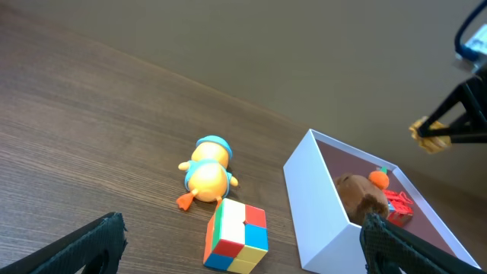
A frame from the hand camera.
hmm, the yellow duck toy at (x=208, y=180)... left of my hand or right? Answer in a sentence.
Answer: To line up with the yellow duck toy at (x=208, y=180), the gripper must shift left.
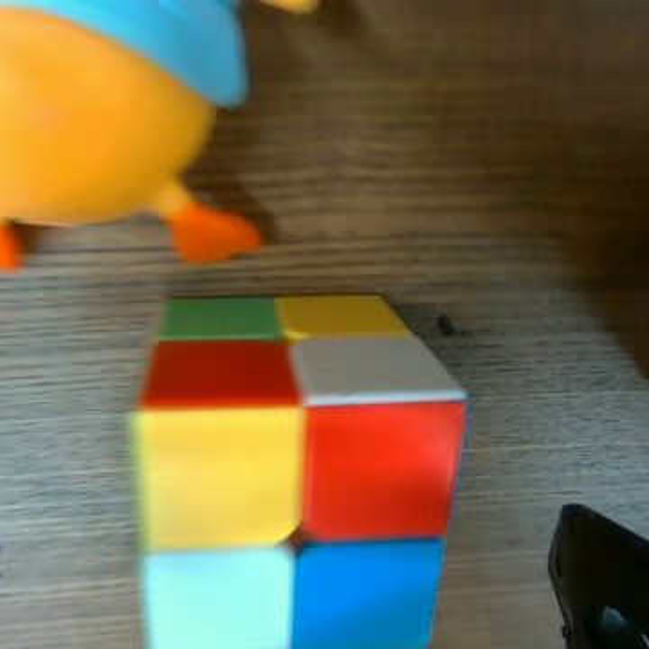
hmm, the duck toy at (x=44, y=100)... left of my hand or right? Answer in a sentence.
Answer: To line up with the duck toy at (x=44, y=100), the gripper must shift left.
